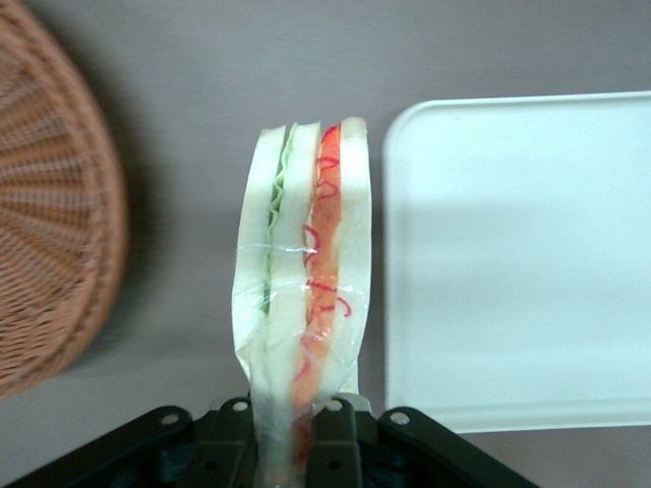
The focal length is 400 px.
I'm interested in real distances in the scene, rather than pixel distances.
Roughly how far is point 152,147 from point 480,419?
34.1 cm

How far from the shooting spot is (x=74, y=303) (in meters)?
0.279

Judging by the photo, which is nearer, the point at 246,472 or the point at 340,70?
the point at 246,472

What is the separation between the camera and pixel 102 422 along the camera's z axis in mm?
340

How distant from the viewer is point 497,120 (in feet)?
0.900

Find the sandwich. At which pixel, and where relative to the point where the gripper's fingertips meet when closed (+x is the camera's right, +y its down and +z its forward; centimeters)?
[305, 276], offset (0.5, -4.3, -3.0)

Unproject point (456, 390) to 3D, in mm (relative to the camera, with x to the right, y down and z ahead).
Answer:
(108, 119, 331)

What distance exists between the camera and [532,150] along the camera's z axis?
280mm

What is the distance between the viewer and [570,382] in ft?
1.079

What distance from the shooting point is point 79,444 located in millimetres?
346

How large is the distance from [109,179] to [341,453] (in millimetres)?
210

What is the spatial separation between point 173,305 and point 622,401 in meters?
0.382

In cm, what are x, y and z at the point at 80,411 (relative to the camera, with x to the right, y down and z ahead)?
(-21.2, 13.9, 33.6)

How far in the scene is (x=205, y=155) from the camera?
0.281 metres

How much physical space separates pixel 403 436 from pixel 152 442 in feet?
0.211

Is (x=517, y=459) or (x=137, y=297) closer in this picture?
(x=137, y=297)

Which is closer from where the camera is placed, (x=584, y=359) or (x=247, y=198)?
(x=247, y=198)

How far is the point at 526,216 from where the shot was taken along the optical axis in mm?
292
